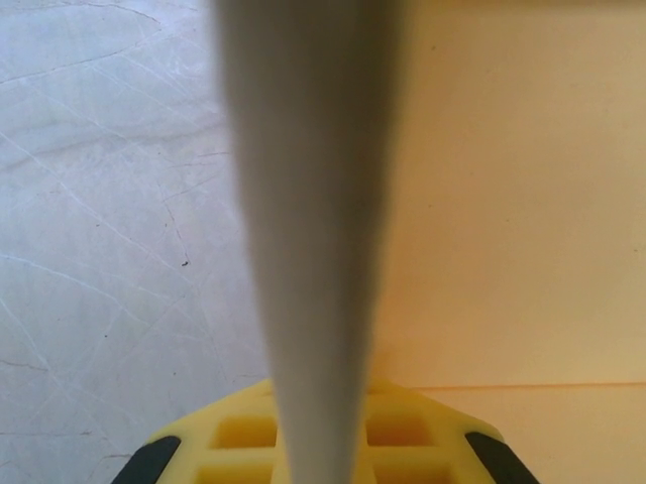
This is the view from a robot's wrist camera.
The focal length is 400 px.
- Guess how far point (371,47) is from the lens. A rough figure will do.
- 15 centimeters.
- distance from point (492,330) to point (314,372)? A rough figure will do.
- 5 centimeters.
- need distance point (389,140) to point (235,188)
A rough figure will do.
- 6 centimeters.
